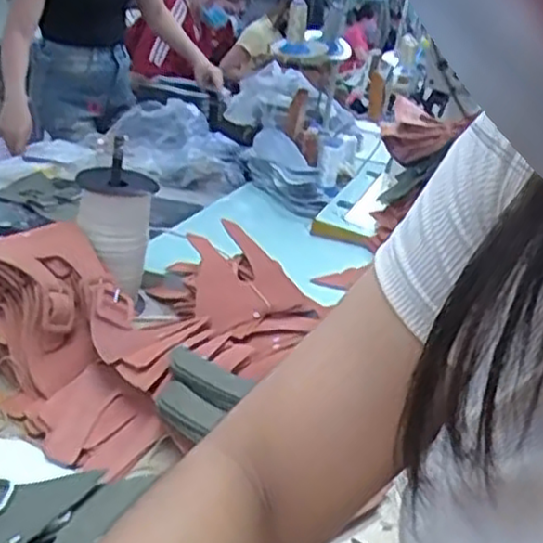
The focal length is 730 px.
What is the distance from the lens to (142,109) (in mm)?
1527

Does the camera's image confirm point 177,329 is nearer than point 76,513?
No

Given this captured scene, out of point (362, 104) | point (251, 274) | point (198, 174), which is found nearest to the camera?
point (251, 274)

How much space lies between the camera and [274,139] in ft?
5.050

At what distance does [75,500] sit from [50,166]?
1093mm

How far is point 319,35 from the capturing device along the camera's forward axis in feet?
5.640

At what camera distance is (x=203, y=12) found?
262.2 centimetres

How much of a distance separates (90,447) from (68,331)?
152mm

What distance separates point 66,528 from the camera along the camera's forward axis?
1.776ft

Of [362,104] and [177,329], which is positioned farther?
[362,104]

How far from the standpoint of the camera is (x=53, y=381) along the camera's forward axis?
757 millimetres

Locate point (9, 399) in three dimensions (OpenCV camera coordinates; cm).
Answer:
(-25.5, 12.5, 73.2)

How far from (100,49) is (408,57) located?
39.27 inches

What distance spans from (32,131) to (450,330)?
5.479 feet

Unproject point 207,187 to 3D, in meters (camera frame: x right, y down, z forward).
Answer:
(-0.129, -0.170, 1.491)

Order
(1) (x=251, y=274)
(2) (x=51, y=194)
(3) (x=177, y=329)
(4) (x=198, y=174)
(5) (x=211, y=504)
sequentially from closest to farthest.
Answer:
(5) (x=211, y=504) → (3) (x=177, y=329) → (1) (x=251, y=274) → (2) (x=51, y=194) → (4) (x=198, y=174)

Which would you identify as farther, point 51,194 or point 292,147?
point 292,147

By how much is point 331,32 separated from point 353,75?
3.694 feet

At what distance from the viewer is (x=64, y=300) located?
2.530 ft

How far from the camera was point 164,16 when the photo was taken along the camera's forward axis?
7.018ft

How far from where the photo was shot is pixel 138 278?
0.930 m

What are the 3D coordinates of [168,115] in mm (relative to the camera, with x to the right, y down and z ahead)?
(-220, -334, 1572)

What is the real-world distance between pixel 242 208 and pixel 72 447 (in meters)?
0.868
